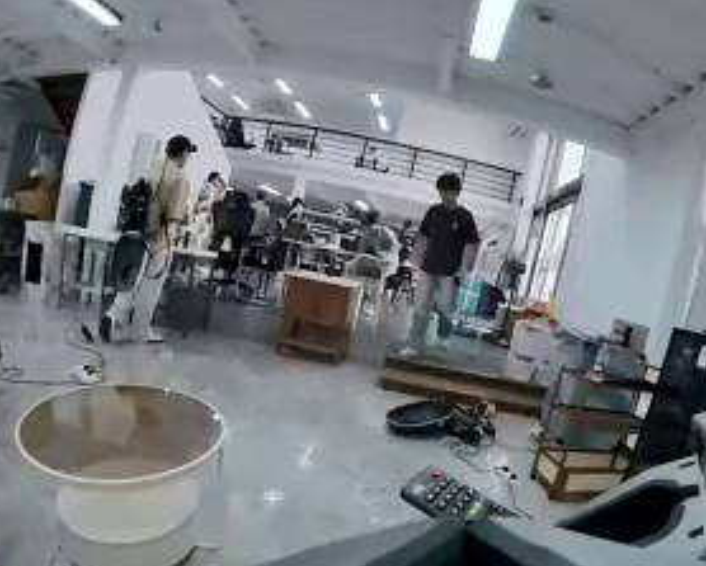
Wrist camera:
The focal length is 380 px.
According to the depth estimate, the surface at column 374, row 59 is 3.49 m from the camera.
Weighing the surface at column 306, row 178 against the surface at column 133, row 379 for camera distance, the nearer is the surface at column 133, row 379.
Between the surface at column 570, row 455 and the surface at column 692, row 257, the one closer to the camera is the surface at column 570, row 455.
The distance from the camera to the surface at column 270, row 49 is 3.69 m.
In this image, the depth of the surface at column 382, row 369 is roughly 3.59 m.
